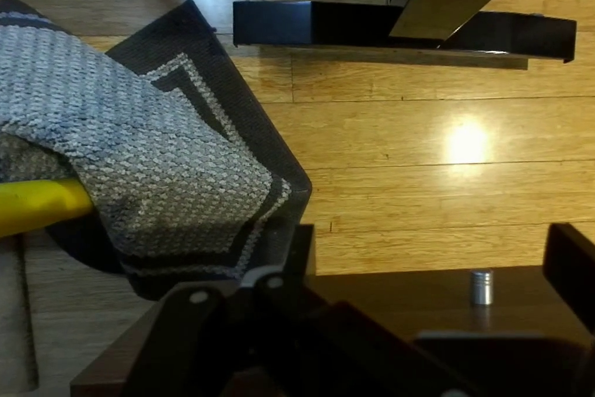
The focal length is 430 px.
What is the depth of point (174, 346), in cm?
9.1
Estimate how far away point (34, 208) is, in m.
0.561
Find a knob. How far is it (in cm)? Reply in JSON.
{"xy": [482, 287], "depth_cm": 21.7}
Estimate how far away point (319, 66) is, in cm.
86.5
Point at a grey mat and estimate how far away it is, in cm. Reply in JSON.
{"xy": [166, 169], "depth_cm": 72.8}
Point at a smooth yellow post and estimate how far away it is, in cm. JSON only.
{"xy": [26, 207], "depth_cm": 54.5}
